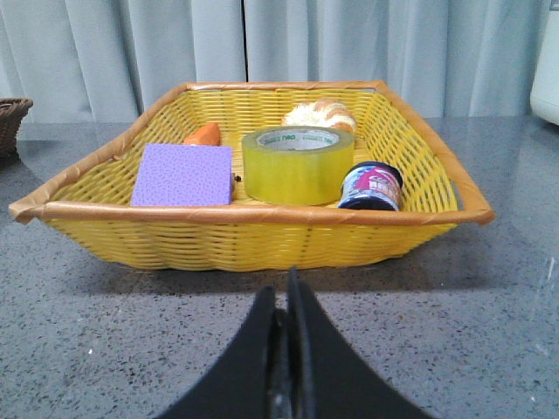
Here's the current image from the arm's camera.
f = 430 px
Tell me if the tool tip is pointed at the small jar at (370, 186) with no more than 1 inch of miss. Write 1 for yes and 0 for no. 0
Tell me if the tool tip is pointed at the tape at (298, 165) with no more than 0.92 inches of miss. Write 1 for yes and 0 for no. 0
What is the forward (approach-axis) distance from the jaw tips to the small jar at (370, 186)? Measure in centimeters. 19.5 centimeters.
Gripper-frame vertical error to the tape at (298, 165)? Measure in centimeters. Down: 3.3 centimeters.
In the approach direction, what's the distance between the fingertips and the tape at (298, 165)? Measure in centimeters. 26.5 centimeters.
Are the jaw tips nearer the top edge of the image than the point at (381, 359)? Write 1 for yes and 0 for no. 1.
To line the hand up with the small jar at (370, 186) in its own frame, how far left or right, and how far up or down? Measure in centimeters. Right: 6.3 centimeters and down: 2.9 centimeters.
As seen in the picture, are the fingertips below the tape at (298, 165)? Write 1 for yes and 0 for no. 1.
